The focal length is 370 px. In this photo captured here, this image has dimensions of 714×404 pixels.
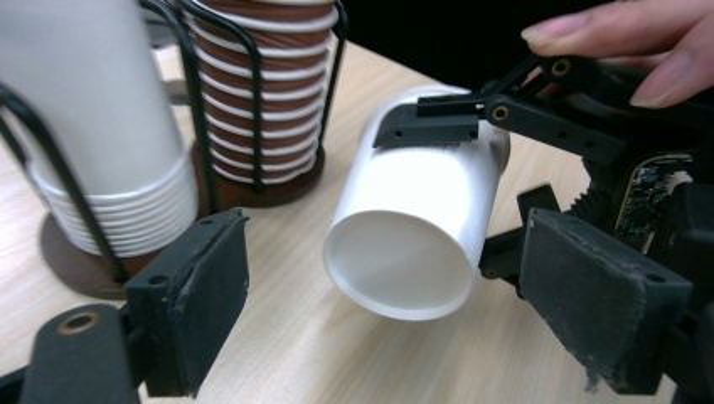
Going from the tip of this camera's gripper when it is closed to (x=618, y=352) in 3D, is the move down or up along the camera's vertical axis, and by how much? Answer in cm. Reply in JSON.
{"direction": "down", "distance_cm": 1.9}

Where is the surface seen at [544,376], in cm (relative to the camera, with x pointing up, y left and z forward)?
(-10.6, -11.4, 22.0)

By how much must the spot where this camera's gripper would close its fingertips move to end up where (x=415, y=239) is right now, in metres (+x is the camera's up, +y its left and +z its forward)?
(-0.005, -0.009, 0.006)

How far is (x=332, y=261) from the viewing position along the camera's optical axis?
136 millimetres

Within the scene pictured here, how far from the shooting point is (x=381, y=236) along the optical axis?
123mm

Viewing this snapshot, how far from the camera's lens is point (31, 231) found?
0.744 feet

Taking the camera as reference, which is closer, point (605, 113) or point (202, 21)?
point (605, 113)

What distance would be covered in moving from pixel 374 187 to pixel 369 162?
0.02 meters

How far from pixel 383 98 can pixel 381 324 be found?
273 mm

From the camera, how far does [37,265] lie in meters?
0.21

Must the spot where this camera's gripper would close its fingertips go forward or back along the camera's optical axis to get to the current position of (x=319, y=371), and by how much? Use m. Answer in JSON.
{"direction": "forward", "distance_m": 0.085}

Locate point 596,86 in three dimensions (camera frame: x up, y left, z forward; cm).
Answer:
(3.6, -7.4, 11.2)

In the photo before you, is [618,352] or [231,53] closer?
[618,352]

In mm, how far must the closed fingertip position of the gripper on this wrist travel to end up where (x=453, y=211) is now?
22

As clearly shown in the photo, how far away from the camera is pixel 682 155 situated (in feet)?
0.38

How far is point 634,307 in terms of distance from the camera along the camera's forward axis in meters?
0.06

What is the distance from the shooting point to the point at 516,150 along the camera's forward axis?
1.272 ft

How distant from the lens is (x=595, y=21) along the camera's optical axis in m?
0.10

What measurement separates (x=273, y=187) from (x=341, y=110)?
14.8 cm

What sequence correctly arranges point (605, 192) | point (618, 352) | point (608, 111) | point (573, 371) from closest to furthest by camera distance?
point (618, 352)
point (608, 111)
point (605, 192)
point (573, 371)

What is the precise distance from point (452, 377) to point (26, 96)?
244 millimetres

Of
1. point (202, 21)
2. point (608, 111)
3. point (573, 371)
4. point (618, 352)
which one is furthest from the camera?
point (573, 371)

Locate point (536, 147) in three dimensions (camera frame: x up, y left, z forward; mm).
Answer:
(61, -197, 400)

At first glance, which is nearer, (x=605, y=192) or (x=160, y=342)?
(x=160, y=342)

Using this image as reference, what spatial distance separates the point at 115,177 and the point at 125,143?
18 millimetres

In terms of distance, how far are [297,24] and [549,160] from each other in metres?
0.31

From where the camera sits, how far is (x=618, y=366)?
6.5 centimetres
